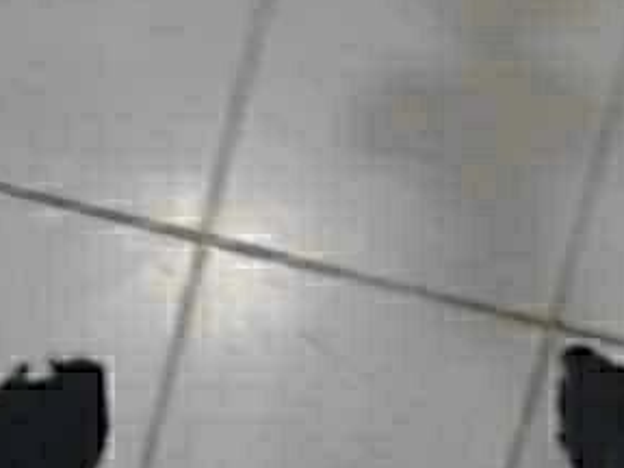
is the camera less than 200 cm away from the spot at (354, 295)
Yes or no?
Yes.

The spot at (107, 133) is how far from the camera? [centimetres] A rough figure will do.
About 104 cm.

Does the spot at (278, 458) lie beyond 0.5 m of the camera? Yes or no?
Yes.

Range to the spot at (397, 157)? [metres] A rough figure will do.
About 1.04 m.

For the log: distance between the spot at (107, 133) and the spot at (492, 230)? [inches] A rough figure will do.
About 11 in.

